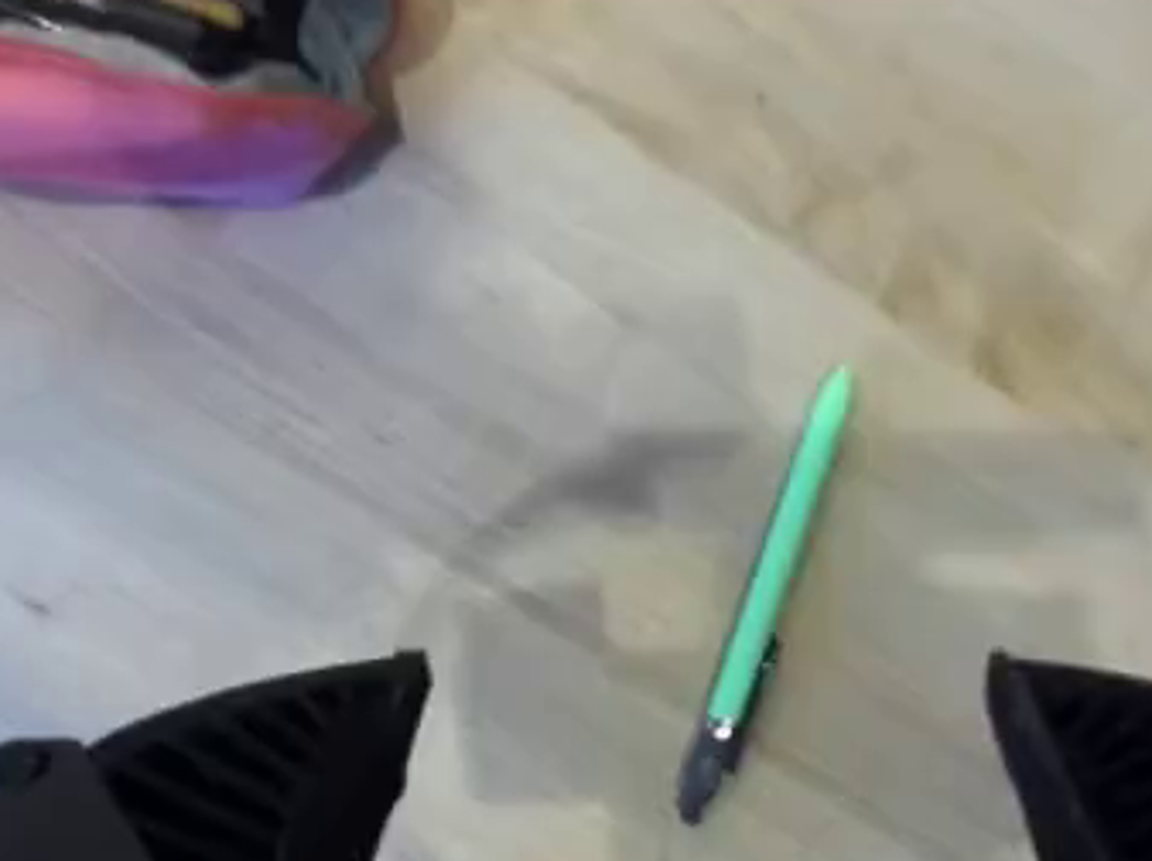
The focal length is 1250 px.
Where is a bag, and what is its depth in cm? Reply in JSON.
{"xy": [66, 83], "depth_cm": 29.3}
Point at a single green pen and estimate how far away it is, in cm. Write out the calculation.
Pixel: (767, 592)
Edge pixels: (690, 823), (846, 371)
Span in pixels = sqrt((846 - 690)^2 + (823 - 371)^2) = 478 px
Physical span: about 14.6 cm
Depth = focal length * physical span / span in pixels = 1250 * 14.6 / 478 = 38.2 cm
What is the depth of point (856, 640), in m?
0.389
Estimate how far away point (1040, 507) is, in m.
0.390
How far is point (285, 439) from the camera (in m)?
0.372
